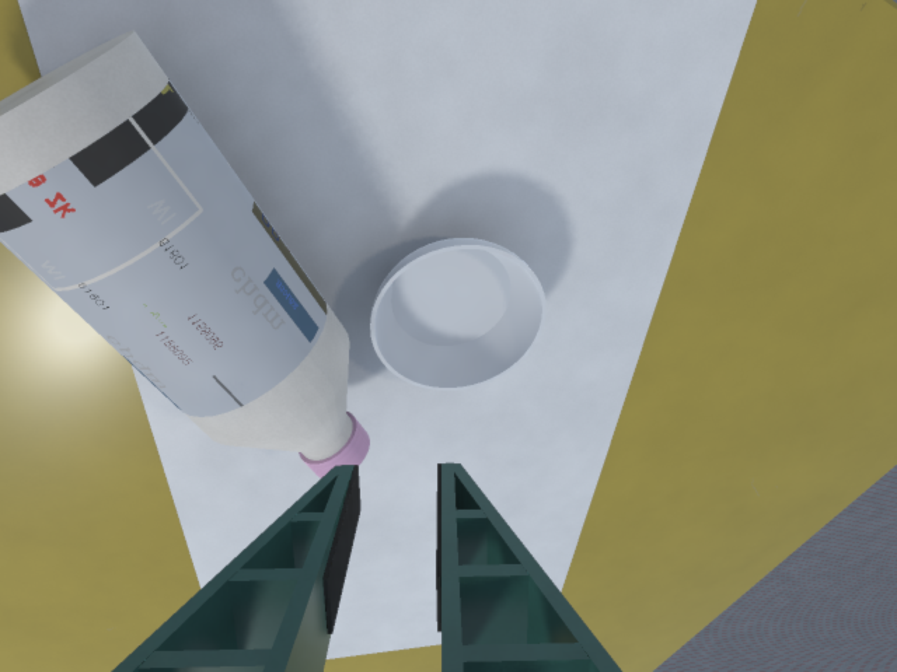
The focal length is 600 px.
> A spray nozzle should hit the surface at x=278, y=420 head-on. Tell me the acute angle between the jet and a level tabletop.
roughly 79 deg
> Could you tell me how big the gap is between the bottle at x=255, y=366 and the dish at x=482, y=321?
roughly 9 mm
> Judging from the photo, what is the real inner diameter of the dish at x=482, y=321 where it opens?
roughly 73 mm
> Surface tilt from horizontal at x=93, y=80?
roughly 51 deg
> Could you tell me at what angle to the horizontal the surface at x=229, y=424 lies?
roughly 16 deg
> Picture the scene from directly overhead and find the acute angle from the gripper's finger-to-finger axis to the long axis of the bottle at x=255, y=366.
roughly 67 deg
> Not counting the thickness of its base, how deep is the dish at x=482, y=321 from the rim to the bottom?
roughly 20 mm
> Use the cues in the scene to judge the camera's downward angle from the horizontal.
roughly 52 deg
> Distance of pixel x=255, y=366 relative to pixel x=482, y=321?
roughly 117 mm
